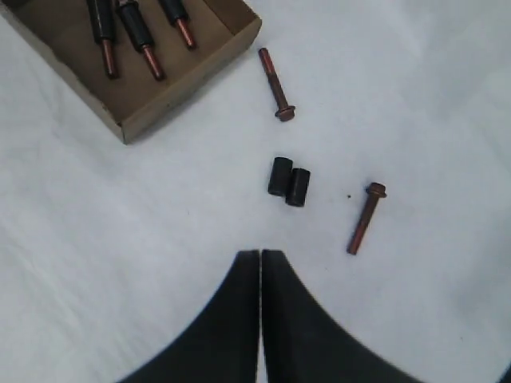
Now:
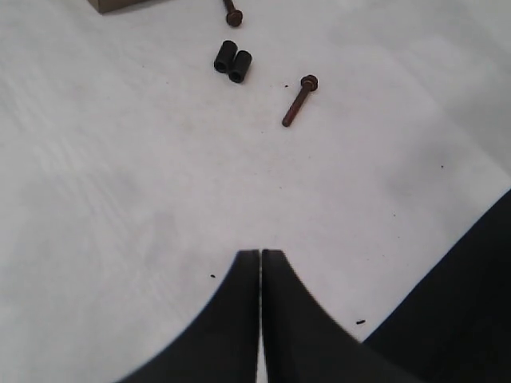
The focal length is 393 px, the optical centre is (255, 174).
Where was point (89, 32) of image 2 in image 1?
[116, 174]
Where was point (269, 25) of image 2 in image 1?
[324, 104]
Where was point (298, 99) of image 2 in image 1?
[364, 216]
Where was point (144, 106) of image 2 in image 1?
[197, 269]
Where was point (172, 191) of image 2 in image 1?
hidden
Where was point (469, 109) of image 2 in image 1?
out of view
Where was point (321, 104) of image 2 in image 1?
[387, 211]
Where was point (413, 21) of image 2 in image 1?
[492, 52]
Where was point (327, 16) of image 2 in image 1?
[392, 69]
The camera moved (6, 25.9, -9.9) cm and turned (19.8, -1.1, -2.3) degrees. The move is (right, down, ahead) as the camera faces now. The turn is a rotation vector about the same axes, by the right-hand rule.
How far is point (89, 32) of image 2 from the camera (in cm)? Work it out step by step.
Match in image 1: (116, 174)
Lens distortion: small
Corrected for the turn = (116, 174) rotated by (-19.8, 1.1, 2.3) degrees = (114, 309)
Parallax in y = 309 - 32 = 277 px
Pixels from centre = 309 - 174 = 135 px
Depth = (focal length * move down - pixels from centre * move ahead) / parallax = (393 * 25.9 - 135 * (-9.9)) / 277 = (10178.7 - (-1336.5)) / 277 = 11515.2 / 277 = 41.6 cm
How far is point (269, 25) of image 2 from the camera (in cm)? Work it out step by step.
Match in image 1: (324, 104)
Lens distortion: small
Corrected for the turn = (324, 104) rotated by (-19.8, 1.1, 2.3) degrees = (332, 244)
Parallax in y = 244 - 25 = 219 px
Pixels from centre = 244 - 174 = 70 px
Depth = (focal length * move down - pixels from centre * move ahead) / parallax = (393 * 25.9 - 70 * (-9.9)) / 219 = (10178.7 - (-693)) / 219 = 10871.7 / 219 = 49.6 cm
